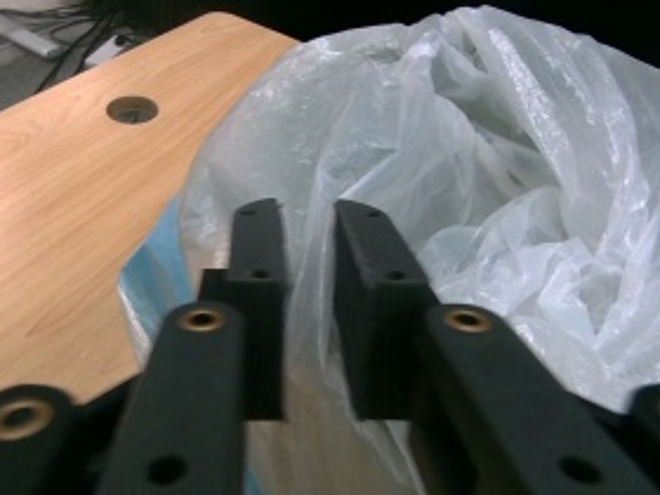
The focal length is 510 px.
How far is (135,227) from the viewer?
37.3cm

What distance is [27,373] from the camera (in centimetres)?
28.0

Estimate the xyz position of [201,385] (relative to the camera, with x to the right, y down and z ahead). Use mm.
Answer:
(-16, 17, 61)

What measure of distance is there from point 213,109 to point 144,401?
0.477 meters

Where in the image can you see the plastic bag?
(531, 199)

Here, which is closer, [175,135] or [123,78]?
[175,135]

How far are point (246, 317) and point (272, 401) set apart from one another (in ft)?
0.053

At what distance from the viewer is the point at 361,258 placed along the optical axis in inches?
3.50

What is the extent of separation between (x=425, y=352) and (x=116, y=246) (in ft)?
1.079

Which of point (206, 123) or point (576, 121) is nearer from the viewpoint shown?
point (576, 121)

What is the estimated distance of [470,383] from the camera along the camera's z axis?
0.210 ft

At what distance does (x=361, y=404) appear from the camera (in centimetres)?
8.7

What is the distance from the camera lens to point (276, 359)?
0.084 meters

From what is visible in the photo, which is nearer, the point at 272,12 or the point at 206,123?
the point at 206,123

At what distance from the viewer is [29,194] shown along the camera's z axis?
0.375 meters

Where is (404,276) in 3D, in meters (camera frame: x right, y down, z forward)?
(0.012, 0.005, 0.084)

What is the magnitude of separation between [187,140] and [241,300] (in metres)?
0.408

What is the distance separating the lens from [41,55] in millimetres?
1609
